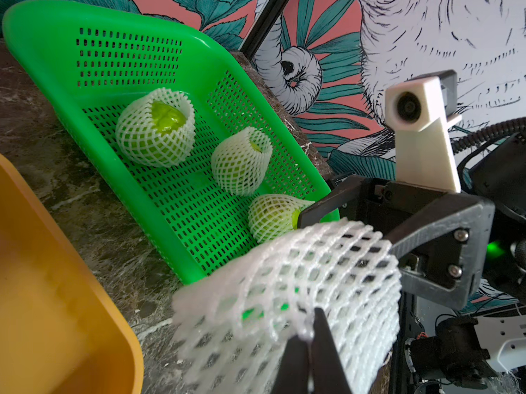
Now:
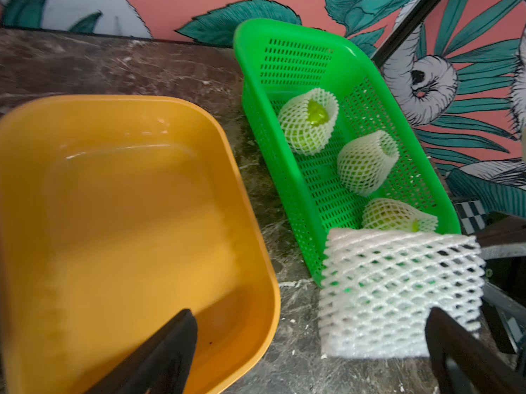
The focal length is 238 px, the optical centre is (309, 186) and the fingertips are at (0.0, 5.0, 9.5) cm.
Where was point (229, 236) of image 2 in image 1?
[60, 298]
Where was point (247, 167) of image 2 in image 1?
[80, 197]
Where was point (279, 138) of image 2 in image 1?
[104, 156]
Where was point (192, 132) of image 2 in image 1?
out of view
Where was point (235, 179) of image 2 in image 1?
[41, 221]
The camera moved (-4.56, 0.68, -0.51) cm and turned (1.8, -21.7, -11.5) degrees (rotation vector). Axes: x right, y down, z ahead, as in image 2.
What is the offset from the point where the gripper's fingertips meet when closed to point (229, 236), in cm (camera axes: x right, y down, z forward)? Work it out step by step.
Match in image 1: (60, 298)
Lens distortion: small
Corrected for the turn = (60, 298) rotated by (-1.8, 21.7, 11.5) degrees = (186, 246)
Parallax in x = 186 - 229 = -43 px
Pixels from centre = 186 - 309 = -123 px
Depth = (focal length * move right - pixels from centre * move ahead) / parallax = (238 * (-4.56) - (-123) * (-0.51)) / (-43) = (-1085.28 - 62.73) / (-43) = -1148.01 / (-43) = 26.7 cm
Right of the camera: about -9.0 cm
Down from the camera: about 5.3 cm
Offset = (right, down, depth) - fingertips = (-9.0, 5.3, 26.7) - (0.0, 5.0, 9.5) = (-9.0, 0.3, 17.2) cm
Between the fingers? no
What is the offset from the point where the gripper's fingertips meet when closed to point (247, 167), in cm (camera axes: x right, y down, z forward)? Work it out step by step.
Match in image 1: (80, 197)
Lens distortion: small
Corrected for the turn = (80, 197) rotated by (-1.8, 21.7, 11.5) degrees = (213, 173)
Parallax in x = 213 - 247 = -34 px
Pixels from centre = 213 - 309 = -96 px
Depth = (focal length * move right - pixels from centre * move ahead) / parallax = (238 * (-4.56) - (-96) * (-0.51)) / (-34) = (-1085.28 - 48.96) / (-34) = -1134.24 / (-34) = 33.4 cm
Right of the camera: about -8.7 cm
Down from the camera: about -2.5 cm
Offset = (right, down, depth) - fingertips = (-8.7, -2.5, 33.4) - (0.0, 5.0, 9.5) = (-8.7, -7.5, 23.9) cm
Between the fingers? no
